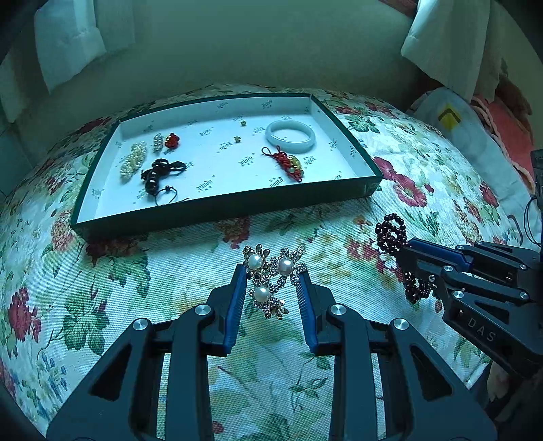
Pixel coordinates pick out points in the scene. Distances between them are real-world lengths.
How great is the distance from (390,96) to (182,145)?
755 millimetres

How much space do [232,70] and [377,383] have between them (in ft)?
2.11

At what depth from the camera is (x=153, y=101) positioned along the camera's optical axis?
1.280 ft

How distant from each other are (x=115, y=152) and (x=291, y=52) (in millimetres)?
493

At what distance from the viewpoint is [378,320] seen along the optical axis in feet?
0.48

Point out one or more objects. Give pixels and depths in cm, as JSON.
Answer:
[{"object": "brooch", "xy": [271, 281], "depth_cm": 11.8}, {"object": "tray", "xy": [223, 203], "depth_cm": 17.1}]

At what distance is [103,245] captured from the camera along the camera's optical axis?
0.16 metres

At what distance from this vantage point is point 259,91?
38.7 cm

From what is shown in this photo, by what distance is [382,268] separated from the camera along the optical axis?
17.6 cm

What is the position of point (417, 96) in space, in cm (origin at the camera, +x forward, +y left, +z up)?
(58.2, -59.3, 49.5)

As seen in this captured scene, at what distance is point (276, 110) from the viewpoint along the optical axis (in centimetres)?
32.0

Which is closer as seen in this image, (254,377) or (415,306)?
(254,377)

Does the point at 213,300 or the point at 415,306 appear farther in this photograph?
the point at 415,306

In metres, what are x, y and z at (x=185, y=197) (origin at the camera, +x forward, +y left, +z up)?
(0.203, 0.089, 0.022)

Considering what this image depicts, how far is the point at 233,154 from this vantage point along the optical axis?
0.25 meters

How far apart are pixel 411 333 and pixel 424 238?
193 mm

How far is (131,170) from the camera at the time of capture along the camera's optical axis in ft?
0.70

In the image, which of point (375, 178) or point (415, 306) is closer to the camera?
point (415, 306)
